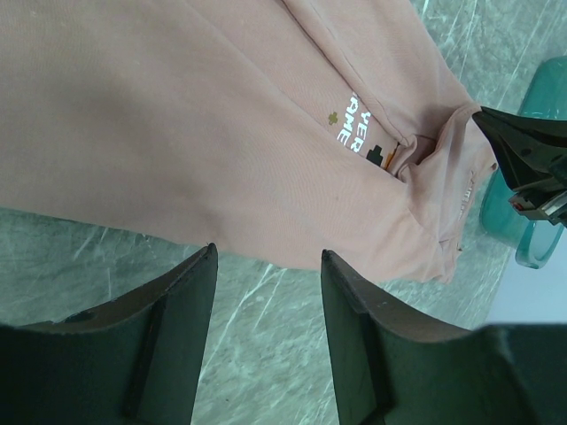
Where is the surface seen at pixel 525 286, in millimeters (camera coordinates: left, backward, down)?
(-559, -787, 165)

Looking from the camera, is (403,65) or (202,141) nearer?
(202,141)

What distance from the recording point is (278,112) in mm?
241

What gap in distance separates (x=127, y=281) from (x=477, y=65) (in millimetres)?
458

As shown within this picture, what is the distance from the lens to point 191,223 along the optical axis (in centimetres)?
22.4

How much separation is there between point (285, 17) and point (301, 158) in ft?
0.32

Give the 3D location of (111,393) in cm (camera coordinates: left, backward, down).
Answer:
(3.2, -6.3, 3.3)

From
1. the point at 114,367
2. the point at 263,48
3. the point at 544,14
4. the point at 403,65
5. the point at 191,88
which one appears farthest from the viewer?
the point at 544,14

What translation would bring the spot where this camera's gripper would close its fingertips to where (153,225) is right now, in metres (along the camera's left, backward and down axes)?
(0.072, -0.060, -0.011)

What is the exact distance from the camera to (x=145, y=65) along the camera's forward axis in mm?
179

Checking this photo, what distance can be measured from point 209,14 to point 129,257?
15.0cm

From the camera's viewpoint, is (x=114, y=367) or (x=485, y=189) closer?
(x=114, y=367)

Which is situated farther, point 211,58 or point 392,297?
point 211,58

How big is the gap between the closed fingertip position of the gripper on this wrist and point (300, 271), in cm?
17.4

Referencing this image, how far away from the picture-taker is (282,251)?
28.6cm

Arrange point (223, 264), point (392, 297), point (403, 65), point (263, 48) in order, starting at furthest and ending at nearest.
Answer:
point (403, 65) → point (223, 264) → point (263, 48) → point (392, 297)

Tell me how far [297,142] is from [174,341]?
7.64 inches

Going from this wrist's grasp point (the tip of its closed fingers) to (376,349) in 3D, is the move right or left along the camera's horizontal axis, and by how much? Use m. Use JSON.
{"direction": "right", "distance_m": 0.023}

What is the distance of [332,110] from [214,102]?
0.360 ft

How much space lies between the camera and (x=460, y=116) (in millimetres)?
357

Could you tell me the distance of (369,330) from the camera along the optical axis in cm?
7.1

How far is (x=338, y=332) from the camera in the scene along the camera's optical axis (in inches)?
4.10

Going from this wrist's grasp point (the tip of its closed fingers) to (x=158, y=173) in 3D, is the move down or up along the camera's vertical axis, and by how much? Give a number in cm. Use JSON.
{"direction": "up", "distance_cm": 4.1}

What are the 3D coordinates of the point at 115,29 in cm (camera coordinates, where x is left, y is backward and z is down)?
(8.0, -16.5, -8.9)

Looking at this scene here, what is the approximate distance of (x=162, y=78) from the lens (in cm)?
18.7

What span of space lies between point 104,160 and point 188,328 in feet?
0.38

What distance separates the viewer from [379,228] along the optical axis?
0.36 metres
